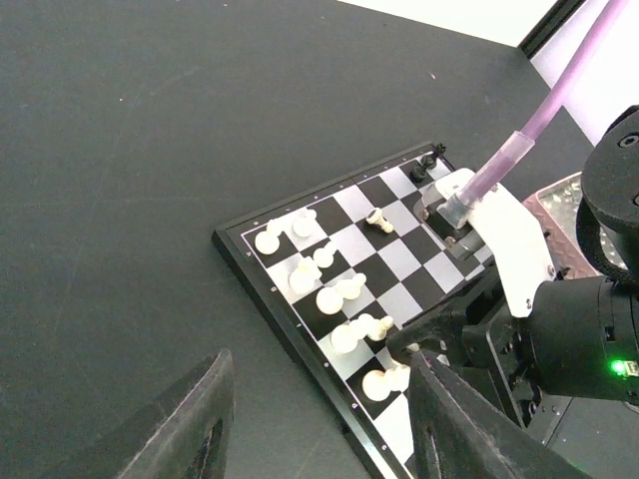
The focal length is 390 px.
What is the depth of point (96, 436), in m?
0.210
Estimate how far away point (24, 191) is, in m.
0.261
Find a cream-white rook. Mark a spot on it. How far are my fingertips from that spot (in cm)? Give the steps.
Where the fingertips would meet: pixel (323, 377), depth ≈ 9.6 cm
Cream-white rook: pixel (375, 217), depth ≈ 33.4 cm
Forward = object depth - fingertip depth = 33.4 - 9.6 = 23.8 cm
Right of the fingertips ≈ 4.6 cm
Down from the fingertips ≈ -5.4 cm
Straight-line distance = √(forward² + right² + down²) = √(23.8² + 4.6² + (-5.4)²) = 24.8 cm
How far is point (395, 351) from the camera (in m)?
0.265
